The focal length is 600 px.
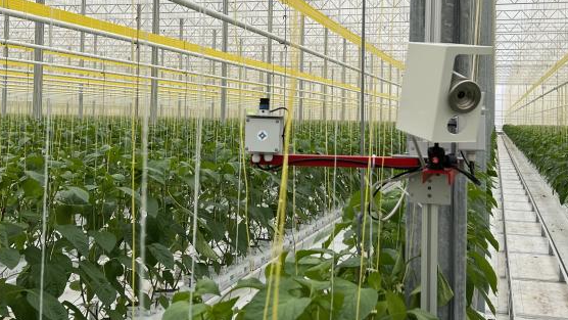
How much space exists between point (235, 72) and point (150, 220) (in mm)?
12965

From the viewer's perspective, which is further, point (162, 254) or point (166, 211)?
point (166, 211)

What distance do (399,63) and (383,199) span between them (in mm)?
2816

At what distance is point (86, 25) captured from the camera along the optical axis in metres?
6.39

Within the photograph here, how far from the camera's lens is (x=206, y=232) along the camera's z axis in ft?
12.6

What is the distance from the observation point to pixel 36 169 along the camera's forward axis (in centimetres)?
317

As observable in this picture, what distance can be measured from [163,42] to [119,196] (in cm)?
559

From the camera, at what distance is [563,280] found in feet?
15.9

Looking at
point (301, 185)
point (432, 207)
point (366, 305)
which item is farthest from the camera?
point (301, 185)

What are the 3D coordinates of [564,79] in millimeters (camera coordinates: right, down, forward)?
(11269, -3245, 23940)

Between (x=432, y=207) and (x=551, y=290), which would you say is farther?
(x=551, y=290)

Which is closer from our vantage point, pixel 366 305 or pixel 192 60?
pixel 366 305

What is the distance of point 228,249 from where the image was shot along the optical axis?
434 cm

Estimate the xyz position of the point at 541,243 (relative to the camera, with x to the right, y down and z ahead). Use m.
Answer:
(2.69, 0.87, 6.27)

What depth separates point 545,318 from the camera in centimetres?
400

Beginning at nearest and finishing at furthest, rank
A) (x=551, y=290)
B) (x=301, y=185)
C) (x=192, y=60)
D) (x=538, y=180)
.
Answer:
1. (x=551, y=290)
2. (x=301, y=185)
3. (x=192, y=60)
4. (x=538, y=180)

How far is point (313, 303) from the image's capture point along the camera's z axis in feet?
4.29

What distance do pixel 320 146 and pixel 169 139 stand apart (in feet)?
5.96

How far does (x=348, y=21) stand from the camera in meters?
18.0

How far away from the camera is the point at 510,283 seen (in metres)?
4.58

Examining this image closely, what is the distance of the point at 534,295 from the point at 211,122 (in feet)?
25.9

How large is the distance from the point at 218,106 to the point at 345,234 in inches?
671

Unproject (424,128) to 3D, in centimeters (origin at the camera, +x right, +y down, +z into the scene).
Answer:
(33, -8, 142)
